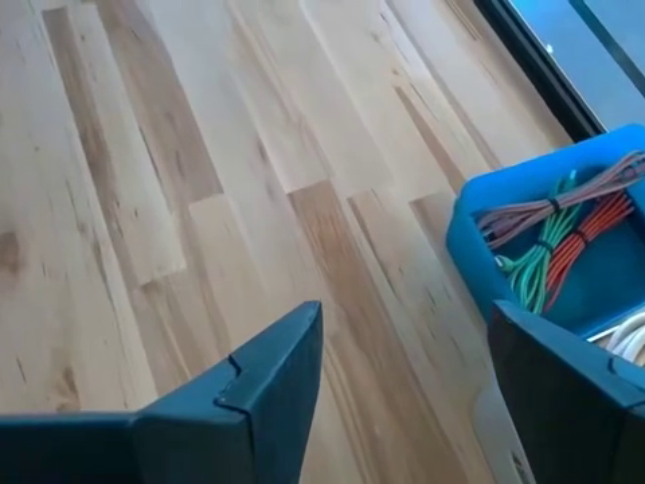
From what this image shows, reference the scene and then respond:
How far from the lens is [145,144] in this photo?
1.224 ft

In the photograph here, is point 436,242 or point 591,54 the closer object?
point 436,242

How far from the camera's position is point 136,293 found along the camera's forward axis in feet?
1.07

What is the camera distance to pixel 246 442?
0.06 m

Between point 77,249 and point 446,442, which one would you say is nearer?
point 446,442

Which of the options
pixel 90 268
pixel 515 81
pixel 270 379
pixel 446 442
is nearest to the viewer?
pixel 270 379

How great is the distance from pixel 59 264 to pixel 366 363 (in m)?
0.23

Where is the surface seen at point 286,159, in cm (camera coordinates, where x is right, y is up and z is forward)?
(-2.9, 7.0, 37.4)

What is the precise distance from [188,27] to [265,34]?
0.07 m

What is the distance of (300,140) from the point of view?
38.2 centimetres

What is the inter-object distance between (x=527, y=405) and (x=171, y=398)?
0.212ft

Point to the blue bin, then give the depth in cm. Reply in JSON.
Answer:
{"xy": [578, 230], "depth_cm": 33.2}

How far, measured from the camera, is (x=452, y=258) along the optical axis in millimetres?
346

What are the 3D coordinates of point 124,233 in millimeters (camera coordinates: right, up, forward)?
(-147, 7, 343)

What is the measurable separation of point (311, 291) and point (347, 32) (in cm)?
26.7

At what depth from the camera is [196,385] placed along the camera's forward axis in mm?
67

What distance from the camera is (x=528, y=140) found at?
0.40m

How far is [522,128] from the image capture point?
1.315 feet
